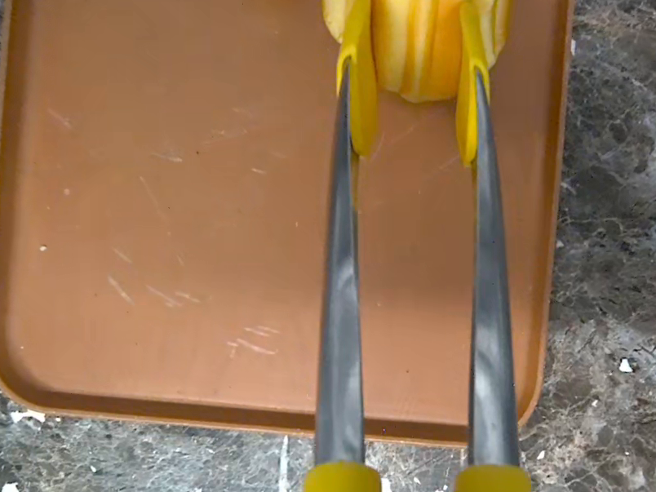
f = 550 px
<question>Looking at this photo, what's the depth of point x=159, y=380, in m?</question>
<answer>0.282 metres</answer>
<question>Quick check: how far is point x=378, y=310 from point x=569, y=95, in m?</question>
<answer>0.144 metres</answer>
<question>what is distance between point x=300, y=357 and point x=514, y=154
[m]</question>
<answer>0.145 metres</answer>
